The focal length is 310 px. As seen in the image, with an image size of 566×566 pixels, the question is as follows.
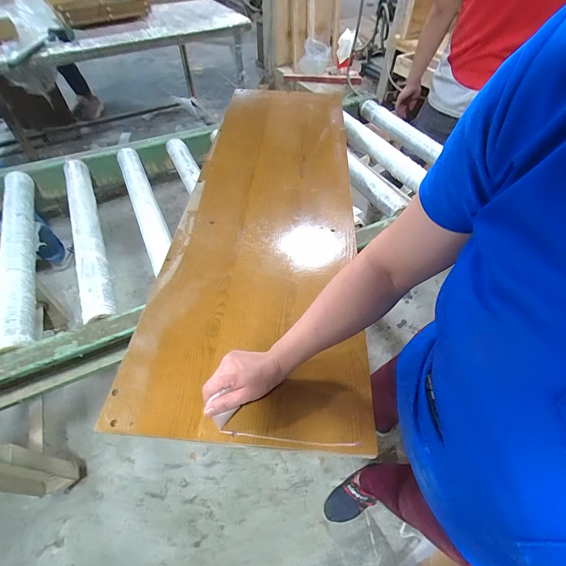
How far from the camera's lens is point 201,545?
943 millimetres

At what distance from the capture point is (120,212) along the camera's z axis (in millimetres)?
1755

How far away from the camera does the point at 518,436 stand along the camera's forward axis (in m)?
0.187

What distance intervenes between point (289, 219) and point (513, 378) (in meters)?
0.559

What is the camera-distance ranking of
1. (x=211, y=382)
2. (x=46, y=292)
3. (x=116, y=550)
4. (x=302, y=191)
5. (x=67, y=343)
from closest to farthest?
(x=211, y=382), (x=67, y=343), (x=302, y=191), (x=116, y=550), (x=46, y=292)

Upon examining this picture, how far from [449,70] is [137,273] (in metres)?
1.565

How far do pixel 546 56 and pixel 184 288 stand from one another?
547 millimetres

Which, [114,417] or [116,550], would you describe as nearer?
[114,417]

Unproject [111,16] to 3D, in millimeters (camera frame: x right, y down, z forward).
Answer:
(-667, -1036, 1204)

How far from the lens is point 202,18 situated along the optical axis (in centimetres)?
140.9

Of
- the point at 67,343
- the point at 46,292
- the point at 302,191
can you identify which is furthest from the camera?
the point at 46,292

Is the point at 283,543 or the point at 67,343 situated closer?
the point at 67,343

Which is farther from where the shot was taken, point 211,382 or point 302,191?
point 302,191

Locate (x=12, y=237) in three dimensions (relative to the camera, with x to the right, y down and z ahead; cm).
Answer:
(-60.2, -10.1, 68.9)

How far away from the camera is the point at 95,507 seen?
99.0 centimetres

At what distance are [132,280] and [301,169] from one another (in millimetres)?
1088

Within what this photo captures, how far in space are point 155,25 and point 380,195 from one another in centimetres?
122.6

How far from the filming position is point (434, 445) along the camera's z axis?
0.330 m

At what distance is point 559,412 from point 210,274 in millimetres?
534

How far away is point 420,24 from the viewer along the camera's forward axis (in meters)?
1.654

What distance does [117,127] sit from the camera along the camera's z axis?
2.240 meters

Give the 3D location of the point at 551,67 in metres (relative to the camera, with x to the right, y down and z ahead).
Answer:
(0.151, -0.121, 0.174)

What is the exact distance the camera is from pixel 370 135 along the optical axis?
1029mm
